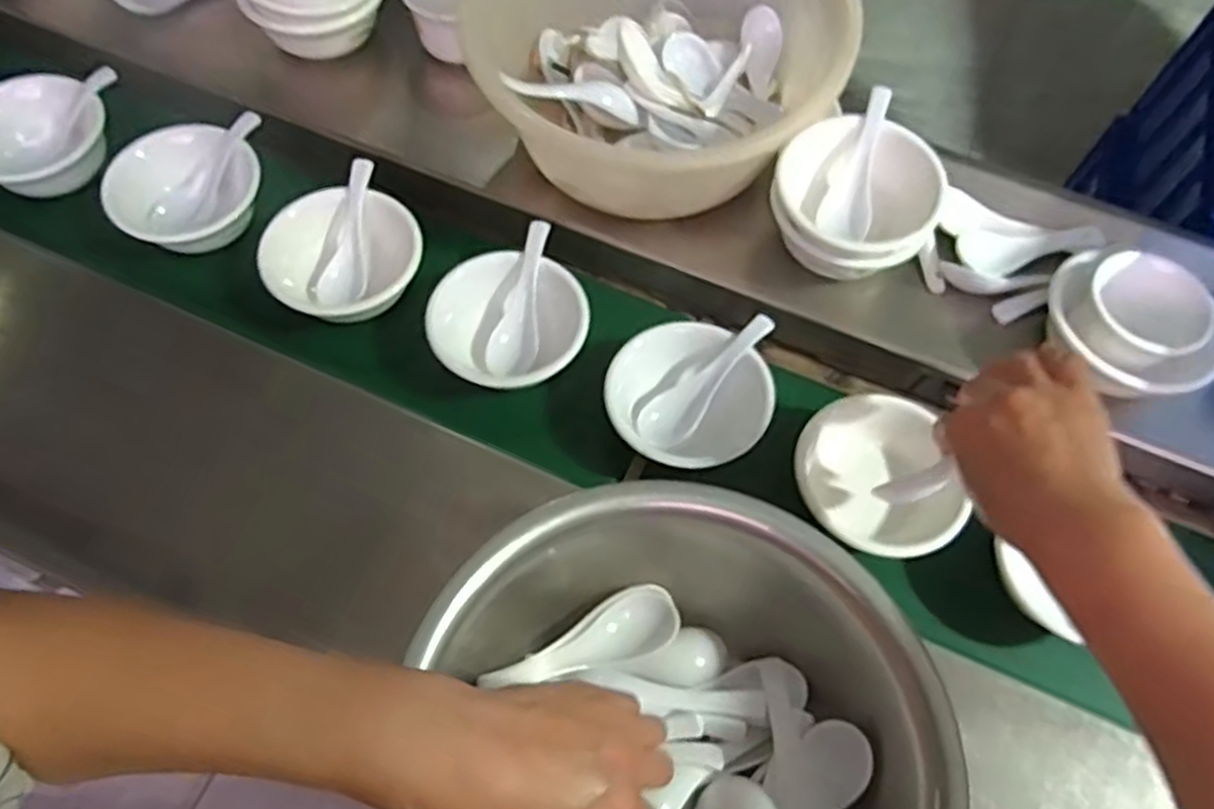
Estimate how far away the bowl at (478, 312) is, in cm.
54.9
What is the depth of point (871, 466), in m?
0.483
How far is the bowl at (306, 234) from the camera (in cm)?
57.3
